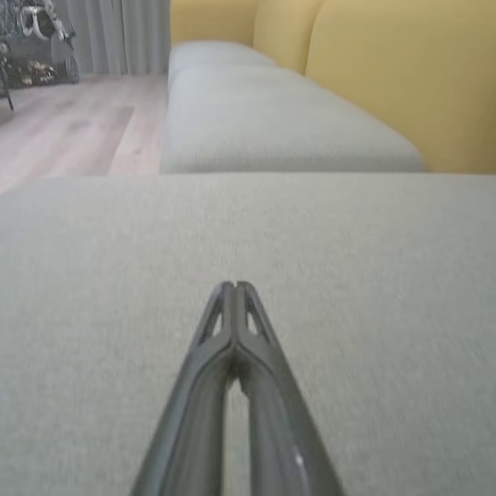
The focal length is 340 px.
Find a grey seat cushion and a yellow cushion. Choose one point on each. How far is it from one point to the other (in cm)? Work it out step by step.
Grey seat cushion: at (255, 119), depth ≈ 74.0 cm
Yellow cushion: at (494, 78), depth ≈ 59.4 cm
Difference in the image plane ≈ 42.8 cm
Depth difference = 74.0 - 59.4 = 14.6 cm
Straight-line distance = √(difference in the image plane² + depth difference²) = √(42.8² + 14.6²) = 45.2 cm
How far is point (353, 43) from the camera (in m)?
1.08
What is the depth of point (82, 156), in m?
1.50
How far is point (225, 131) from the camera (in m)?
0.69
